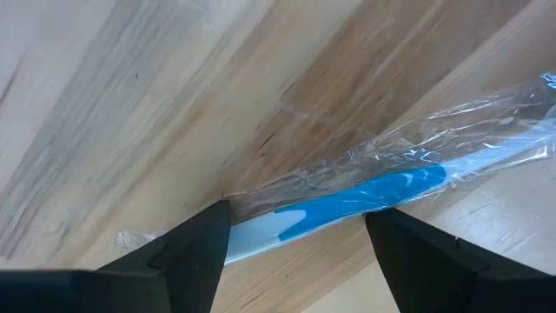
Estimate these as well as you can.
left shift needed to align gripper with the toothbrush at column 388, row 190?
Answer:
nope
